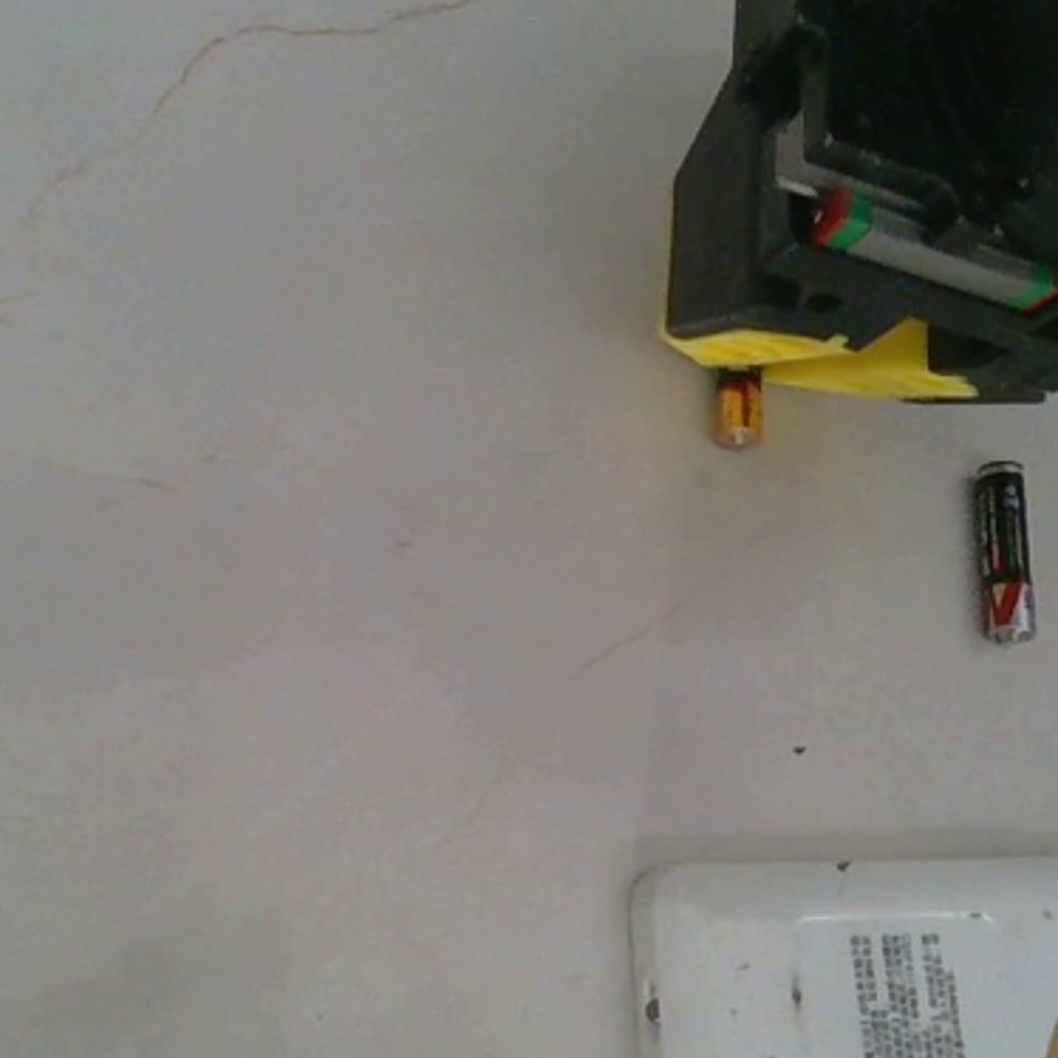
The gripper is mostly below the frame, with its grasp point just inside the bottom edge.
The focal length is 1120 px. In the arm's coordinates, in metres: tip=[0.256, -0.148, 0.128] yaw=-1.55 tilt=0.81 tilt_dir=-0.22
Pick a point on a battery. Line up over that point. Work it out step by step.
Battery: at (1008, 589)
Where the gripper would land: (333, 1030)
Offset right in the picture ≈ 0.147 m
Offset up in the picture ≈ 0.092 m
Picture right, in the arm's axes = (cos(yaw), sin(yaw)) = (cos(-1.55), sin(-1.55)) = (0.021, -1.000)
Picture up, in the arm's axes = (-sin(yaw), cos(yaw)) = (1.000, 0.021)
Move = offset right × picture right + offset up × picture up = 0.147 × (0.021, -1.000) + 0.092 × (1.000, 0.021) = (0.095, -0.145) m
Target = tip + move = (0.256, -0.148) + (0.095, -0.145) = (0.351, -0.293) m
Length of the move = √(0.095² + (-0.145)²) = 0.173 m
Already lined up (within 0.02 m)? 0.173 ≥ 0.02, so no
